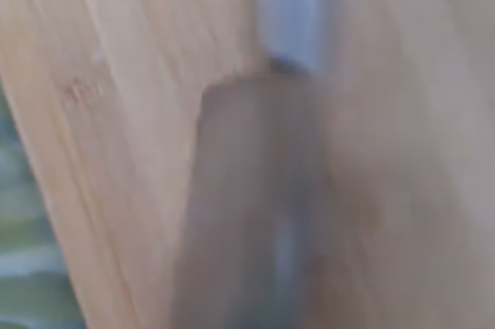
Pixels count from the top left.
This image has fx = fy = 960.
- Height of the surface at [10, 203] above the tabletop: 0.0 centimeters
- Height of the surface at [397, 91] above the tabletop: 1.8 centimeters
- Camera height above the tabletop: 35.5 centimeters
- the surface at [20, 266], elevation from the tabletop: 0.0 centimeters
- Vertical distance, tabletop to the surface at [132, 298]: 1.8 centimeters
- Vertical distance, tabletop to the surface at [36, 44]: 1.8 centimeters
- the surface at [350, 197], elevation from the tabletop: 1.8 centimeters
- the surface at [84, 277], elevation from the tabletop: 1.8 centimeters
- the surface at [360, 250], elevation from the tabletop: 1.8 centimeters
